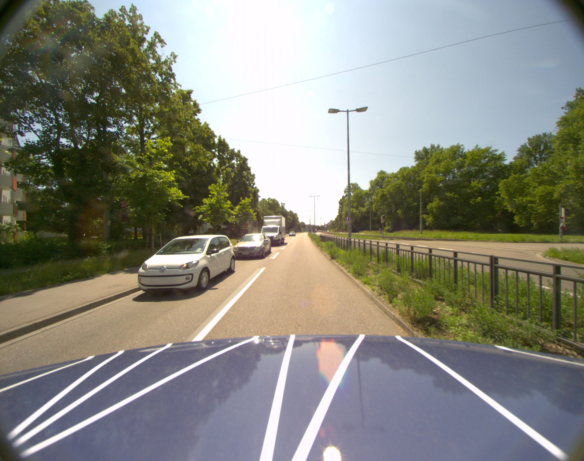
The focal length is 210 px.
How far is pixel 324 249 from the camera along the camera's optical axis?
46.9 feet

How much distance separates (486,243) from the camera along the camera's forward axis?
20.3 metres

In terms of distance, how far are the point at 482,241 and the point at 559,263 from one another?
51.1 ft

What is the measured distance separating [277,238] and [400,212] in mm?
52857

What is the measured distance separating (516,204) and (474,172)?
17337 millimetres

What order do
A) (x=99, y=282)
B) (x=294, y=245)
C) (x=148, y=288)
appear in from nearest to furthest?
(x=148, y=288), (x=99, y=282), (x=294, y=245)

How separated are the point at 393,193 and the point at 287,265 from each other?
64.5 m

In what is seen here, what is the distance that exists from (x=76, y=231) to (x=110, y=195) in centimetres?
265

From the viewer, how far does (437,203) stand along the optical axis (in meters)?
50.3

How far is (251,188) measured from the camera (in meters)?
40.3

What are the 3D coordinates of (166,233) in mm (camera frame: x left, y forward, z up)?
(11112, 17969, -58)

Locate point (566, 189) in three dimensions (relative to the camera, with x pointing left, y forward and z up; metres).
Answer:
(-38.09, 28.54, 5.98)

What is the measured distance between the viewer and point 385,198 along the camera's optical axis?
6764 cm

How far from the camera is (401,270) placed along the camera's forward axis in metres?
5.75

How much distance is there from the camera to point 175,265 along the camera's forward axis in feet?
17.1

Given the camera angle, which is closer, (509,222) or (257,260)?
(257,260)

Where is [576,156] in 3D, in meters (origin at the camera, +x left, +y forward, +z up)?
(-43.83, 31.68, 11.79)

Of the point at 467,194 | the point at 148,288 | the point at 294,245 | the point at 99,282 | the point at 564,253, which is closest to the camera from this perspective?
the point at 148,288

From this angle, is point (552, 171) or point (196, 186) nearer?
point (196, 186)

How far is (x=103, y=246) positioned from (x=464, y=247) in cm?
2533

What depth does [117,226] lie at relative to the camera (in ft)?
49.6

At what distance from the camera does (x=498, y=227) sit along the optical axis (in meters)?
48.7

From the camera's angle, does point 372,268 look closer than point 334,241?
Yes
